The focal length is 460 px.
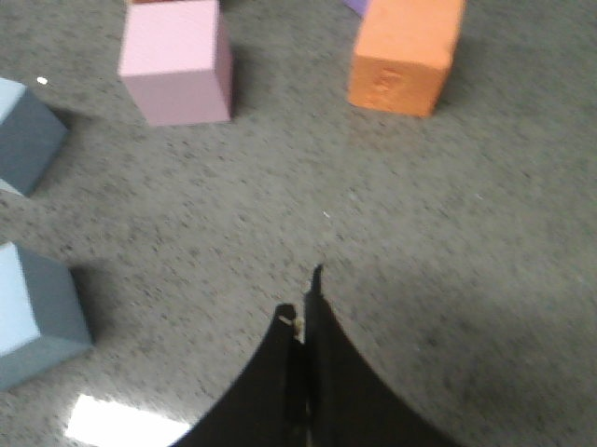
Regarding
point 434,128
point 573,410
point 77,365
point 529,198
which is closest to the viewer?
point 573,410

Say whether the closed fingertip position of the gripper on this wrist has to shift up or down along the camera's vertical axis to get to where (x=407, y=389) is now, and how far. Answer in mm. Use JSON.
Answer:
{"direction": "down", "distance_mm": 72}

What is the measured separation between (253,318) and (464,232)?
14.9 cm

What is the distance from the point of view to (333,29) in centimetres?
37.5

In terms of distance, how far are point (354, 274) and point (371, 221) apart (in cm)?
3.9

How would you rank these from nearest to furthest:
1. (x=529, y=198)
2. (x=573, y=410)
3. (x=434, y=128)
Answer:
1. (x=573, y=410)
2. (x=529, y=198)
3. (x=434, y=128)

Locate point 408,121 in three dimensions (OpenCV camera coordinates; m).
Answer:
(0.083, -0.067, 0.339)

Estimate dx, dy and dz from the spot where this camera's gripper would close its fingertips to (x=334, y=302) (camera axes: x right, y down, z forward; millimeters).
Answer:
(22, 25, 175)

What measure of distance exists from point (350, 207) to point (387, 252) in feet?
0.13

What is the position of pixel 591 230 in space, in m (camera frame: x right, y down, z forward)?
(0.192, 0.011, 0.300)

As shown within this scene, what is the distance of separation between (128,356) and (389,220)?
0.19 meters

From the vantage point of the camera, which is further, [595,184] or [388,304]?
[595,184]

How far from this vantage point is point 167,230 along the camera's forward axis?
0.32 meters

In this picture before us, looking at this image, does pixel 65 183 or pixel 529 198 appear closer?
pixel 529 198

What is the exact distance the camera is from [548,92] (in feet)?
1.12

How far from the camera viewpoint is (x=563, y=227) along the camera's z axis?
30.2 centimetres

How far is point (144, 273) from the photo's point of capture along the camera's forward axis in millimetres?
307

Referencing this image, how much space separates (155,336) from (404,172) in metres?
0.20

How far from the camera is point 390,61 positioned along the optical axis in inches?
11.40

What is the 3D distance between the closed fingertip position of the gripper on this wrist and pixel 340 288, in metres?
0.18

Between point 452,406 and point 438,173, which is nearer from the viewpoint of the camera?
point 452,406

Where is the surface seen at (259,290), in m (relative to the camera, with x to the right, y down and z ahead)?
(-0.023, 0.050, 0.298)

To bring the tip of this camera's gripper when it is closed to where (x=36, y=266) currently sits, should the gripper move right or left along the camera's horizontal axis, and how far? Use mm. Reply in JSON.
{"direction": "left", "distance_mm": 150}

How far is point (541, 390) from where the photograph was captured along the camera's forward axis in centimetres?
26.6

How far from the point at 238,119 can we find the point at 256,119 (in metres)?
0.01

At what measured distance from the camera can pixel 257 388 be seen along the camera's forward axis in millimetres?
77

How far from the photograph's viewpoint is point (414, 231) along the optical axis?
30.7 cm
